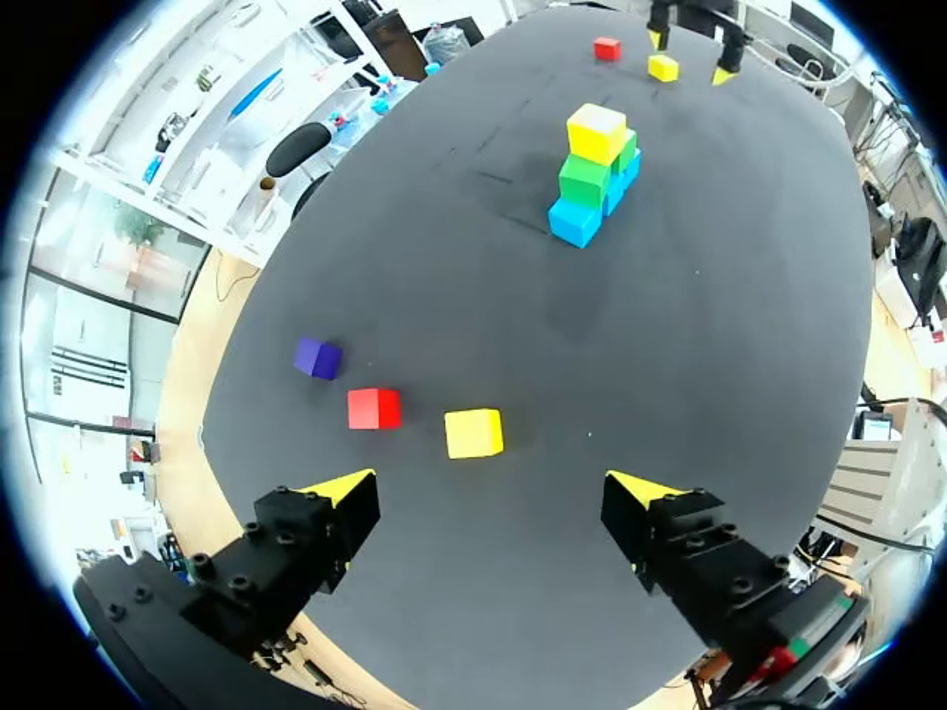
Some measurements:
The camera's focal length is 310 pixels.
[request] I'd like to know the width of the red cube at [373, 407].
[reply] The width of the red cube at [373, 407] is 2.9cm.
[request] Is the green cube at [583, 178] nearer to the camera than the red cube at [373, 407], or the other way round?
[reply] Between the red cube at [373, 407] and the green cube at [583, 178], the lens is nearest to the green cube.
[request] When you look at this photo, can you tell me which of the two, the purple cube at [317, 358] or the yellow cube at [475, 432], is positioned farther away from the camera that took it?
[reply] Of the purple cube at [317, 358] and the yellow cube at [475, 432], the one sitting further away is the purple cube.
